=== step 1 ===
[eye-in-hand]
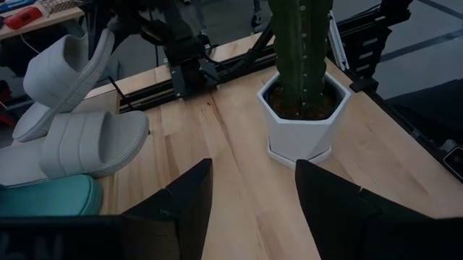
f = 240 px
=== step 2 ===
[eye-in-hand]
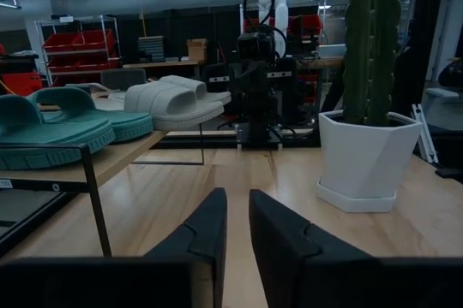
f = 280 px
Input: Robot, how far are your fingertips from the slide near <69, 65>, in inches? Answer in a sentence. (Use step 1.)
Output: From the end effector fingertips to the slide near <69, 65> it is 13.3 inches.
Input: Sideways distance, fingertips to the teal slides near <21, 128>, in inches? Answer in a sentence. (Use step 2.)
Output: To line the gripper up with the teal slides near <21, 128>, it needs to move 9.9 inches left.
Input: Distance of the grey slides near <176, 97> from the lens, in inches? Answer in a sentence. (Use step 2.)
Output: The depth of the grey slides near <176, 97> is 17.7 inches.
